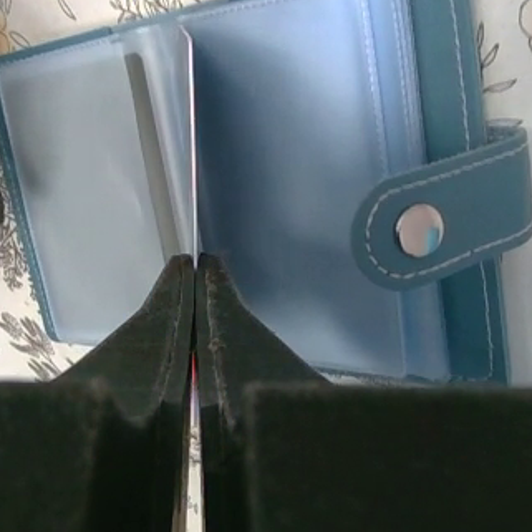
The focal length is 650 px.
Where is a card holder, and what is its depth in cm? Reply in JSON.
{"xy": [270, 126], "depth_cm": 16.2}
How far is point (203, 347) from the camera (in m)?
0.09
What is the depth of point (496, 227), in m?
0.12
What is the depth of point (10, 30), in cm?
22.7
